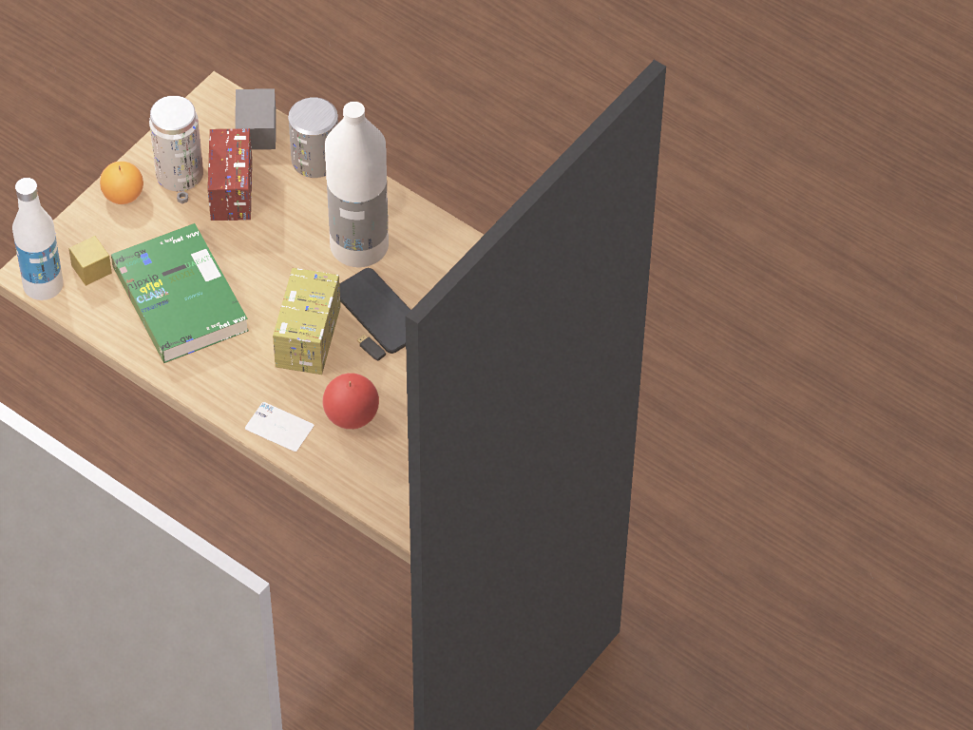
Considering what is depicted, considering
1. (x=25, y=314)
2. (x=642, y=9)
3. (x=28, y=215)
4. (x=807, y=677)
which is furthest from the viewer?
(x=642, y=9)

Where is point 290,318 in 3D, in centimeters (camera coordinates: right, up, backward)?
(-28.3, 6.7, -457.0)

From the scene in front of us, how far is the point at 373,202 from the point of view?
461.4 centimetres

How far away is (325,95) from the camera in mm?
6075

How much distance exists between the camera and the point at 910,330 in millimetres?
5760

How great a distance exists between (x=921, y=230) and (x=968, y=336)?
25.4cm

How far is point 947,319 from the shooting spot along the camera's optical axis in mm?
5774

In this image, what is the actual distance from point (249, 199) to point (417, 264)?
10.67 inches

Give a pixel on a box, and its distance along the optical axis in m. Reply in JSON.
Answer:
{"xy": [230, 174], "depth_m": 4.731}

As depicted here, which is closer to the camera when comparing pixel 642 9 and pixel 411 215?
pixel 411 215

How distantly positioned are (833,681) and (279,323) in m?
1.310

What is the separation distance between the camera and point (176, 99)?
4.720 meters

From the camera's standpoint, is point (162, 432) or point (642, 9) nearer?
point (162, 432)

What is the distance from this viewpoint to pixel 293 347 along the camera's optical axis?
14.985 ft

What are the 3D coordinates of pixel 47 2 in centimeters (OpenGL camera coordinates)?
(-86.0, 71.1, -620.8)

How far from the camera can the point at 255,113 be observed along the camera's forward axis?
15.856 feet

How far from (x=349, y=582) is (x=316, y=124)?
1.009 metres

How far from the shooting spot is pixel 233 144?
476.6 centimetres
